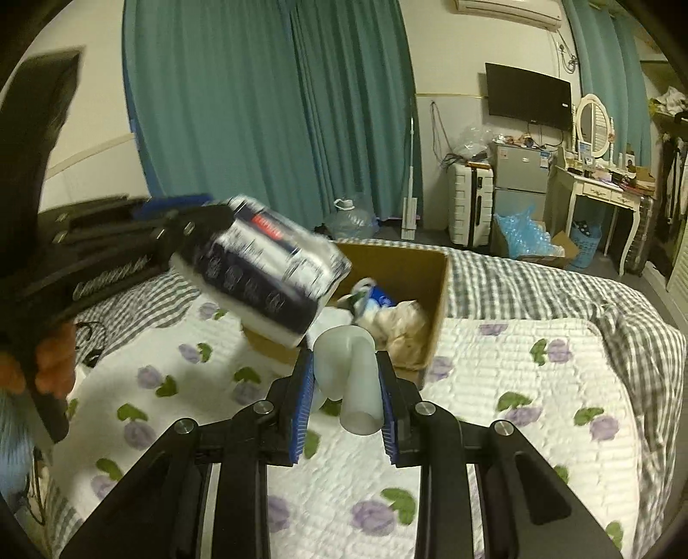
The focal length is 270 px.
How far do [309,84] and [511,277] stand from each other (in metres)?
2.170

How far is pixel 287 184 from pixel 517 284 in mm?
1738

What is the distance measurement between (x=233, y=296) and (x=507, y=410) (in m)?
0.324

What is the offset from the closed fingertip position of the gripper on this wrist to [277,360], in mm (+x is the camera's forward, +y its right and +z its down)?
(172, -79, 49)

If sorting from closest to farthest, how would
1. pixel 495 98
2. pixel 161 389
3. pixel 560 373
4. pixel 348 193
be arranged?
pixel 560 373, pixel 161 389, pixel 495 98, pixel 348 193

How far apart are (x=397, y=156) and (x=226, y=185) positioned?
4.491 feet

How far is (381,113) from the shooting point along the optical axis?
69.52 inches

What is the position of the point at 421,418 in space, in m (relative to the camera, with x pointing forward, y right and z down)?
(0.071, 0.024, 0.039)

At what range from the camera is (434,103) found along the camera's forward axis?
1538 millimetres

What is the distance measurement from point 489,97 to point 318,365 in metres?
2.120

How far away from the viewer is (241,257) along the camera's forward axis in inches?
5.92

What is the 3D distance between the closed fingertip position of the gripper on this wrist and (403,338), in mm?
208

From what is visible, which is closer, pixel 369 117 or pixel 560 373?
pixel 560 373

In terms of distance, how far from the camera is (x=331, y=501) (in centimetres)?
21.0

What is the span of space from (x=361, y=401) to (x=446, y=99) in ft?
7.029

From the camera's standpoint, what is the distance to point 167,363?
1.141ft

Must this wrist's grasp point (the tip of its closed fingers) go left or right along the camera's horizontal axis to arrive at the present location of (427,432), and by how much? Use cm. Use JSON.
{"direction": "right", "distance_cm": 2.3}

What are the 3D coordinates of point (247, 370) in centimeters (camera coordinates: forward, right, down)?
(37.8, -14.8, 12.6)

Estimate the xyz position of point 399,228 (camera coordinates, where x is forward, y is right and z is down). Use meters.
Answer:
(2.208, 0.487, -0.513)

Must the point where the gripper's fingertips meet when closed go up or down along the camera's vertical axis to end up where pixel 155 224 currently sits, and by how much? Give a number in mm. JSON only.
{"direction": "up", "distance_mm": 66}

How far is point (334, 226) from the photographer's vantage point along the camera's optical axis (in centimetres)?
170.3

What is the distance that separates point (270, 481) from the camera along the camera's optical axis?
234 mm

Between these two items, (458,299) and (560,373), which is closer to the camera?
(560,373)

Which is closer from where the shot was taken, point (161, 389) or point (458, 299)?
point (161, 389)

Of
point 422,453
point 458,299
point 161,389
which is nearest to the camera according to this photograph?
point 422,453

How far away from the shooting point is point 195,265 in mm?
152

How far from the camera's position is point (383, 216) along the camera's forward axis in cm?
227.1
